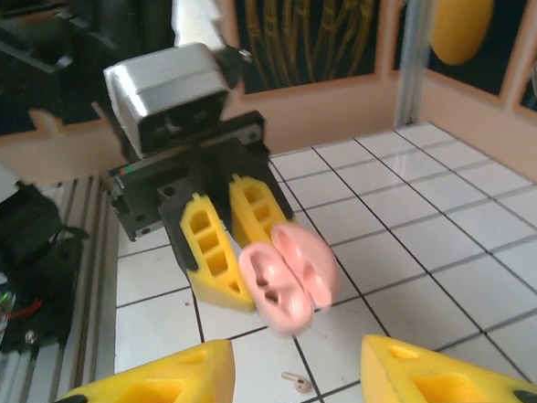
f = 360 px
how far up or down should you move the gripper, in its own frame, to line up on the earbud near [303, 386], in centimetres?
The gripper should go 23.8 cm down.
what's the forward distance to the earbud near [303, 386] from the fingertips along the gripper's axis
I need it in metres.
0.185 m along the approach axis.
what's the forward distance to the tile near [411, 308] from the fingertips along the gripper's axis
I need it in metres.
0.276 m along the approach axis.
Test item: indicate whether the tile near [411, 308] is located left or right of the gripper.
Right, I think.
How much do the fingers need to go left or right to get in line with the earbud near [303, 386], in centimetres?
My estimate is 1.3 cm to the right.
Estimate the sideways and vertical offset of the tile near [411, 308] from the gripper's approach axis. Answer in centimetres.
You'd move 14.6 cm to the right and 21.4 cm down.
